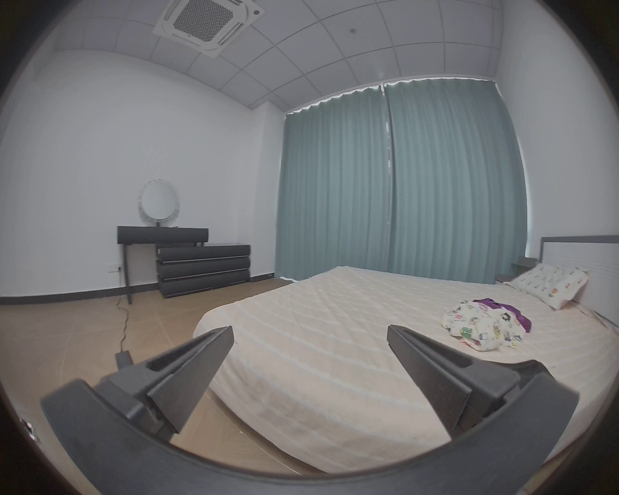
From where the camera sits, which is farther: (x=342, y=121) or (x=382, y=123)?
(x=342, y=121)

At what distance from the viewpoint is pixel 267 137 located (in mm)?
2287

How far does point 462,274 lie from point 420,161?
1316mm

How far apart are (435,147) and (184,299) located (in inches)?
126.27

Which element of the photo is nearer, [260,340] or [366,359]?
[366,359]

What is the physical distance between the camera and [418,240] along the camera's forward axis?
5.288ft

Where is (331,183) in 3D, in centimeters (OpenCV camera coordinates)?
(30.8, -85.9, 213.2)

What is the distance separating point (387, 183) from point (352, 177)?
439 millimetres

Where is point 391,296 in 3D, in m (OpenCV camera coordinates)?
(0.447, 0.264, 0.832)

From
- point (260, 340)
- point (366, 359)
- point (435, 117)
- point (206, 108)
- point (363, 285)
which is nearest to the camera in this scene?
point (366, 359)

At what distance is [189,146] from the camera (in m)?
1.668

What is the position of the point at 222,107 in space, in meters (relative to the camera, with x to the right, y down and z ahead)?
(-1.306, -2.136, 1.909)

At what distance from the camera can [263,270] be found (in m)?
2.529

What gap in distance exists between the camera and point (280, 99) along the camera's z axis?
7.002 feet

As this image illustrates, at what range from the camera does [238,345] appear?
40.4 centimetres

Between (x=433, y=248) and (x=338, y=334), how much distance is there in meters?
1.636

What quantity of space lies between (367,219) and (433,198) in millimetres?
786

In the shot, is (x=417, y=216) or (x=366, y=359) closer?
(x=366, y=359)

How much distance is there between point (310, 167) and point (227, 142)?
1.324 meters

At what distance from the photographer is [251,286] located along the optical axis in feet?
7.192

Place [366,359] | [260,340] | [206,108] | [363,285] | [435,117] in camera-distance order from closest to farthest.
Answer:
[366,359], [260,340], [363,285], [435,117], [206,108]

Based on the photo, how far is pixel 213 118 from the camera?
183.7cm

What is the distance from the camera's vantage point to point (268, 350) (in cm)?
39.3
